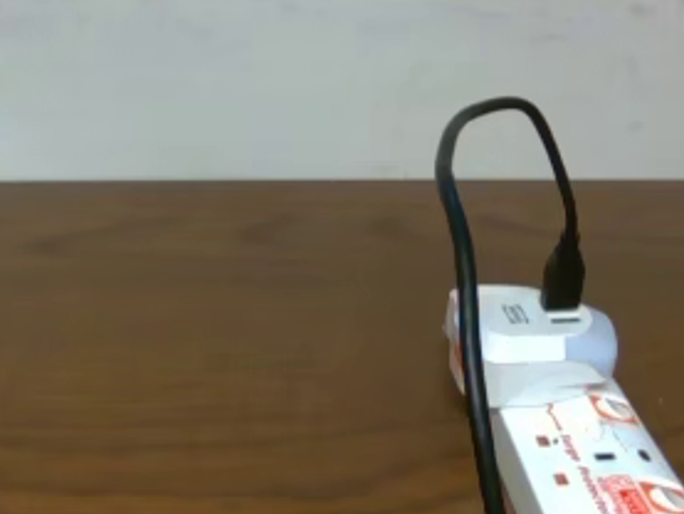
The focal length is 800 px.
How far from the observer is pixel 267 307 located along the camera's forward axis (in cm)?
46.1

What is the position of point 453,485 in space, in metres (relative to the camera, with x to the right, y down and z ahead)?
(0.048, 0.098, 0.340)

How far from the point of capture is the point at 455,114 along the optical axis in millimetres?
597

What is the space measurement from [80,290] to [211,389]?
0.126 m

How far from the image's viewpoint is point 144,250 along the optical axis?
0.516 m

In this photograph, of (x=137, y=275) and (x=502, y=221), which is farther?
(x=502, y=221)

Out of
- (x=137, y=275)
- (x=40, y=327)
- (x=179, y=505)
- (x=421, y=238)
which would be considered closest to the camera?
(x=179, y=505)

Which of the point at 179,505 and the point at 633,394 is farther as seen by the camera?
the point at 633,394

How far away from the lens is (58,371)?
397 mm

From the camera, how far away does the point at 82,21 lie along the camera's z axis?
553mm

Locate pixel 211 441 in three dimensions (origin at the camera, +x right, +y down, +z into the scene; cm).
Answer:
(-5.9, 8.3, 35.7)

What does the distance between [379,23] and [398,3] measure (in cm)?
1.9

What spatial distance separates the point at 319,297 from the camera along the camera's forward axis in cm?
47.2

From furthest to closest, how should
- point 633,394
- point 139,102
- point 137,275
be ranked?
point 139,102 > point 137,275 > point 633,394

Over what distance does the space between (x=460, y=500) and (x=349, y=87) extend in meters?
0.347

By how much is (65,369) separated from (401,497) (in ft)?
0.601

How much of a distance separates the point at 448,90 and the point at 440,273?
16.4 centimetres

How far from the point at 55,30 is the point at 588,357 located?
41.8cm

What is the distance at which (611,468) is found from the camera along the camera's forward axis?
1.031 feet

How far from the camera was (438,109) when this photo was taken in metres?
0.607

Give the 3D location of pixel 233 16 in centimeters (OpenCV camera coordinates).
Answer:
(-7.5, -16.5, 56.1)

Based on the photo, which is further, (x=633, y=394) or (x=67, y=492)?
(x=633, y=394)

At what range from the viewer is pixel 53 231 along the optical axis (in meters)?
0.535
